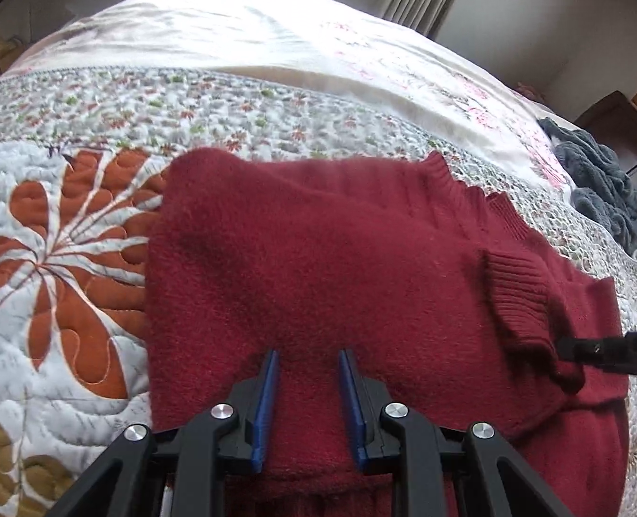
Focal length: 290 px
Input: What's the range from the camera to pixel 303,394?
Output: 0.104 metres
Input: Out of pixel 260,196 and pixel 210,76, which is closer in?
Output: Pixel 260,196
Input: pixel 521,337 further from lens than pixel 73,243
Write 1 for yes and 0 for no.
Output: 1
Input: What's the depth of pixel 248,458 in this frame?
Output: 0.057 metres
